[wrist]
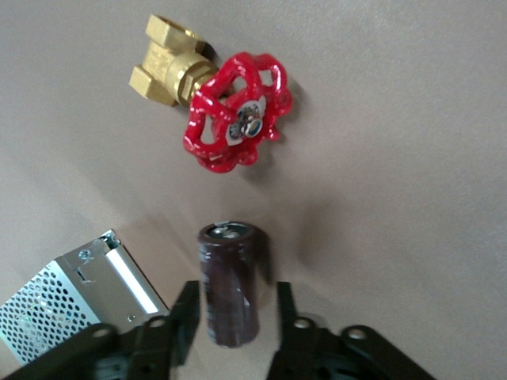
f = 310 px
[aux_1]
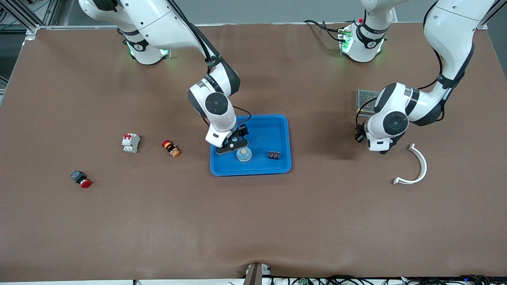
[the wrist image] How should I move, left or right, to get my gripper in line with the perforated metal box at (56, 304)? Left.
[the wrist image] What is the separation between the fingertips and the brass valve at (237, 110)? Approx. 107 mm.
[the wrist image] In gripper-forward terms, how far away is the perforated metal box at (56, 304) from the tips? Approx. 24 mm.
